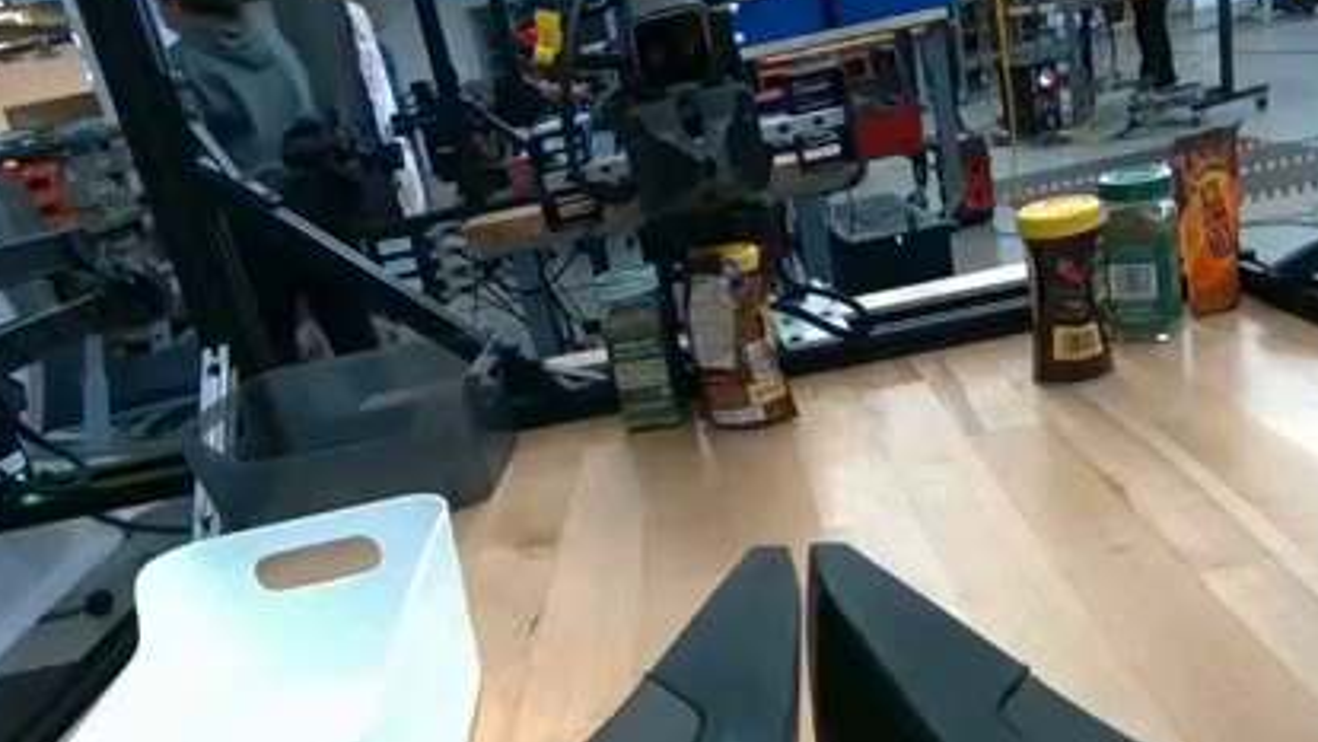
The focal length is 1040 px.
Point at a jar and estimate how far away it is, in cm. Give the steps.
Pixel: (1055, 221)
Opposite edges: (1060, 198), (1071, 379)
Size in the image = sqrt((1071 - 1060)**2 + (379 - 198)**2) = 181 px
Physical size ~ 10.6 cm
Distance from the camera = focal length * physical size / size in the image = 1040 * 10.6 / 181 = 60.9 cm
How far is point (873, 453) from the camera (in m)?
0.558
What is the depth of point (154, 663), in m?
0.444
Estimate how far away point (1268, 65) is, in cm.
434.9
